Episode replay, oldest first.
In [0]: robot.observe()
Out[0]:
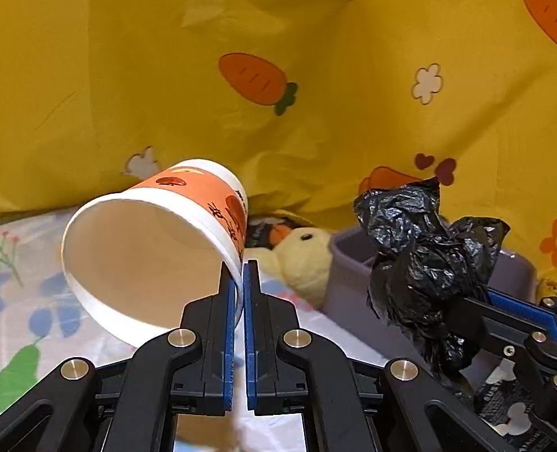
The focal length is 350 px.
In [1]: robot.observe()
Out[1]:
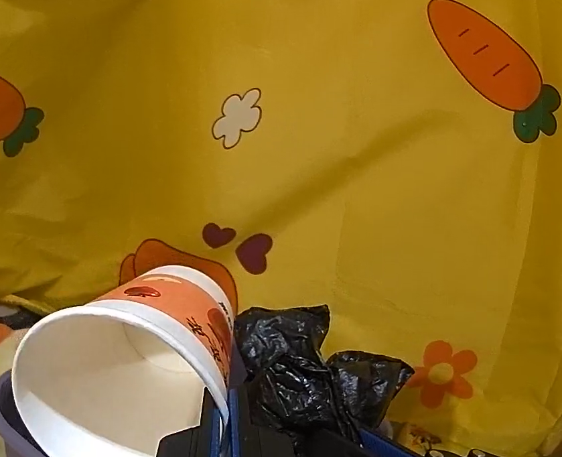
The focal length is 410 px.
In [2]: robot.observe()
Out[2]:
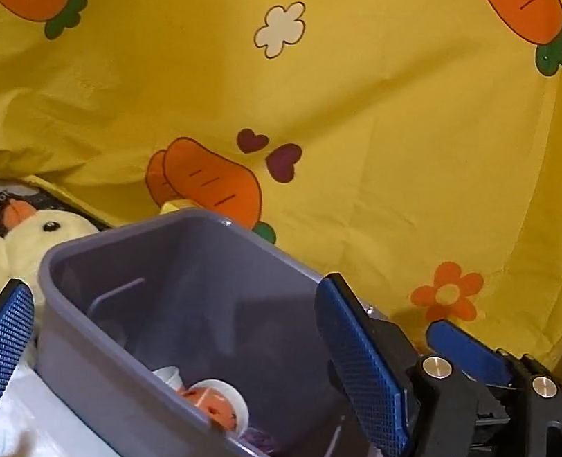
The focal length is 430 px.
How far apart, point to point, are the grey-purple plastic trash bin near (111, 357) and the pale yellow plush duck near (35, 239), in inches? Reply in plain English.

Estimated: 9.6 inches.

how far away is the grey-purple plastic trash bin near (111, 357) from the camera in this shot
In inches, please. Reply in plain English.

The grey-purple plastic trash bin near (111, 357) sits about 7.6 inches away.

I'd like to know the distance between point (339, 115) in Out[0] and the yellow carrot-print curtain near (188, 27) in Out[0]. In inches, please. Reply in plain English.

~13.1 inches

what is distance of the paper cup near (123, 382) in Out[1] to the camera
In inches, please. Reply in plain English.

Its depth is about 5.7 inches.

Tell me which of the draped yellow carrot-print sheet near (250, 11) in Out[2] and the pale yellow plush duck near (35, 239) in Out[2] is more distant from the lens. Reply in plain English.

The more distant is the draped yellow carrot-print sheet.

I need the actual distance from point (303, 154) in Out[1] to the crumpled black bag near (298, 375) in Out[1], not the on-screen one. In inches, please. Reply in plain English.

Roughly 11.4 inches.

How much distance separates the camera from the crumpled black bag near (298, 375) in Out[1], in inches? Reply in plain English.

I'd say 6.4 inches.

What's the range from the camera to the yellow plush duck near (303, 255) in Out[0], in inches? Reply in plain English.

20.7 inches from the camera.

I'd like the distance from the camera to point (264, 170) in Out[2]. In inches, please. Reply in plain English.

It's 20.1 inches away.

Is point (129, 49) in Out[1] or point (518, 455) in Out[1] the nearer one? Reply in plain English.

Point (518, 455) in Out[1] is nearer the lens.

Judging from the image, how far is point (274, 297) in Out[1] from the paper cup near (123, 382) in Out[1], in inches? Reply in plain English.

The distance is about 13.1 inches.

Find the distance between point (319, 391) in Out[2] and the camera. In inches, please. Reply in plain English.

About 15.9 inches.

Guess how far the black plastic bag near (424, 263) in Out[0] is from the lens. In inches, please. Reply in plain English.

Somewhere near 5.3 inches.

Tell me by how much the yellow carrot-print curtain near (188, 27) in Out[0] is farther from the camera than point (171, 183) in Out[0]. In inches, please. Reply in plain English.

Looks like 12.7 inches.

